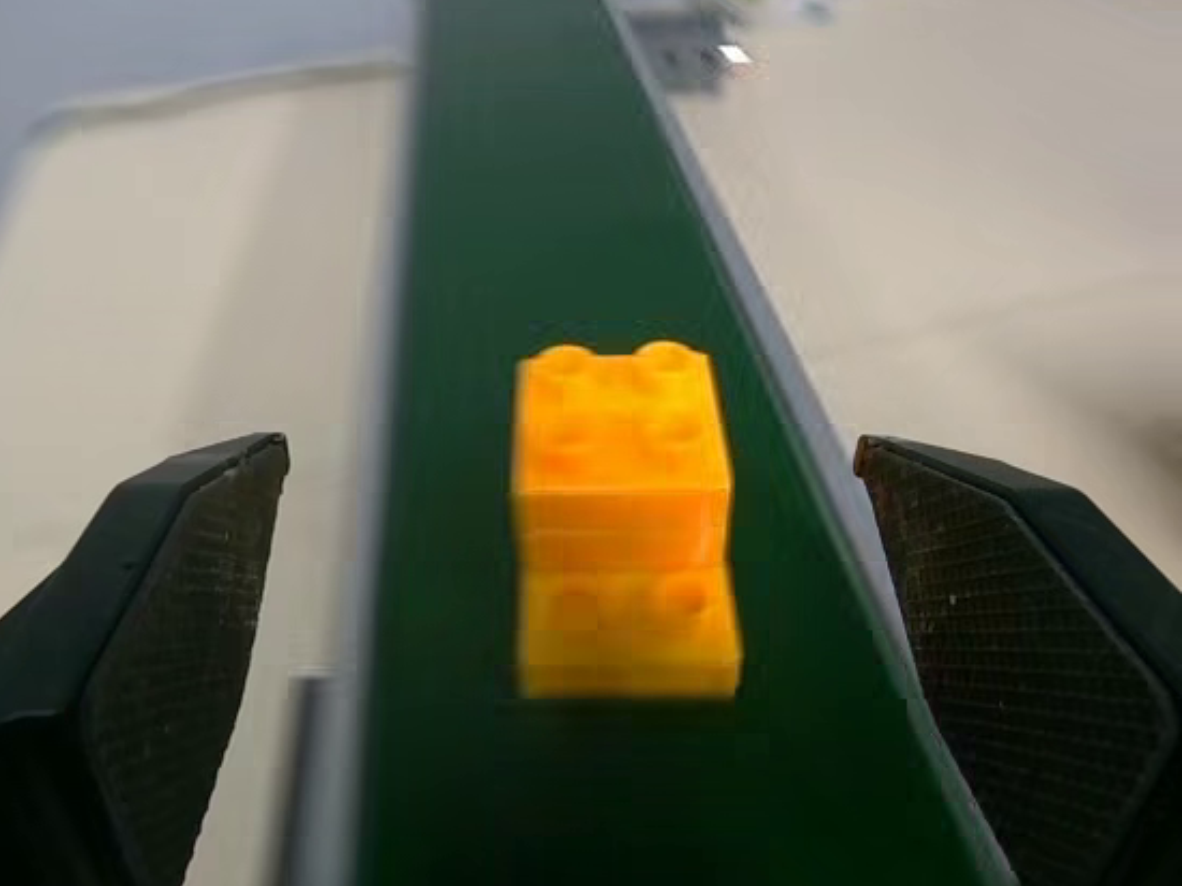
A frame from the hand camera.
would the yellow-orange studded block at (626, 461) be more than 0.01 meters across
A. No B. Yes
B
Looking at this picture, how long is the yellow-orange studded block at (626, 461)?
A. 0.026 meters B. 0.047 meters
B
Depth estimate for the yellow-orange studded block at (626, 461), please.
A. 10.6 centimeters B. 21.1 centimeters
A
